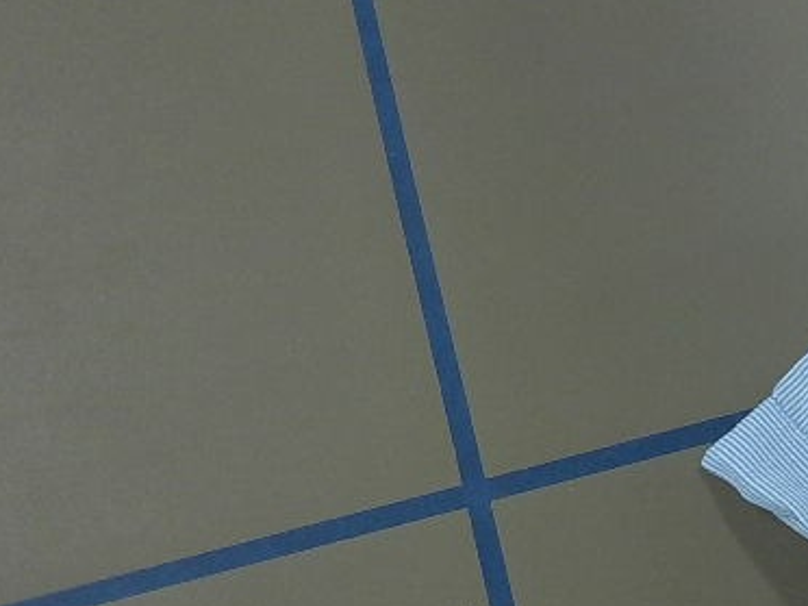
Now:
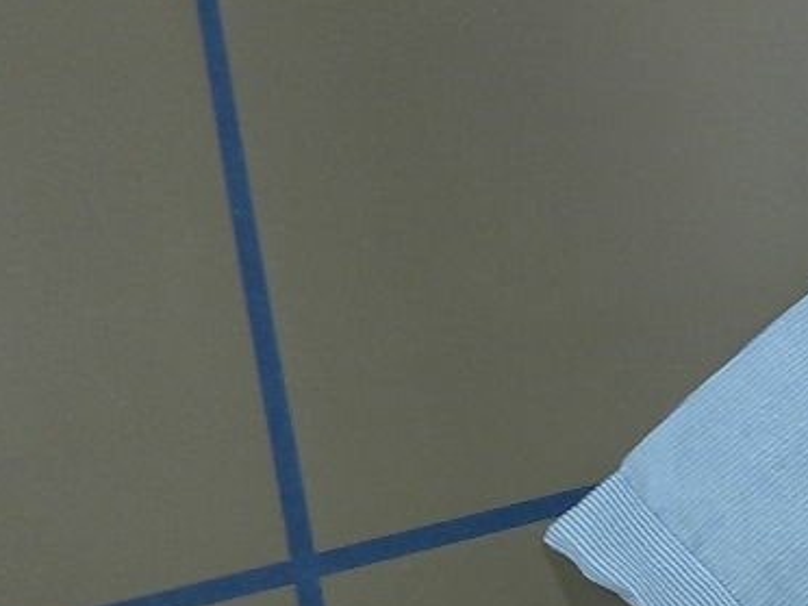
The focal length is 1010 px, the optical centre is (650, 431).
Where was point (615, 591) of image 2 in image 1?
[774, 512]
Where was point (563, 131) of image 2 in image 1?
[704, 65]
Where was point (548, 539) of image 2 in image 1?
[705, 463]
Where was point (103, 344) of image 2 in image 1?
[276, 286]
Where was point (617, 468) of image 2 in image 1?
[770, 393]
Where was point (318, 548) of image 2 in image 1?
[487, 474]
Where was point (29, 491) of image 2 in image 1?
[217, 426]
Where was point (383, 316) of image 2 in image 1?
[537, 252]
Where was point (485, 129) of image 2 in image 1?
[627, 66]
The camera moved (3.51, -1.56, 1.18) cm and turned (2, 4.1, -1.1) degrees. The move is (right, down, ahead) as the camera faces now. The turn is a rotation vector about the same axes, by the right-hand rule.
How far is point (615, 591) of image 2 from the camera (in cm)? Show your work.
Match in image 1: (774, 512)
Lens distortion: small
Corrected for the turn = (774, 512) rotated by (-2, -4.1, 1.1) degrees = (700, 549)
Shift in x = 700 - 615 = 85 px
Pixels from centre = 700 - 650 = 50 px
Depth = (focal length · move right - pixels from centre · move ahead) / shift = (1010 · 3.51 - 50 · 1.18) / 85 = (3545.1 - 59) / 85 = 3486.1 / 85 = 41.0 cm
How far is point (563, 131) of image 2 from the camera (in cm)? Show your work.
Match in image 1: (704, 65)
Lens distortion: small
Corrected for the turn = (704, 65) rotated by (-2, -4.1, 1.1) degrees = (638, 105)
Shift in x = 638 - 563 = 75 px
Pixels from centre = 638 - 650 = -12 px
Depth = (focal length · move right - pixels from centre · move ahead) / shift = (1010 · 3.51 - (-12) · 1.18) / 75 = (3545.1 - (-14.16)) / 75 = 3559.26 / 75 = 47.5 cm
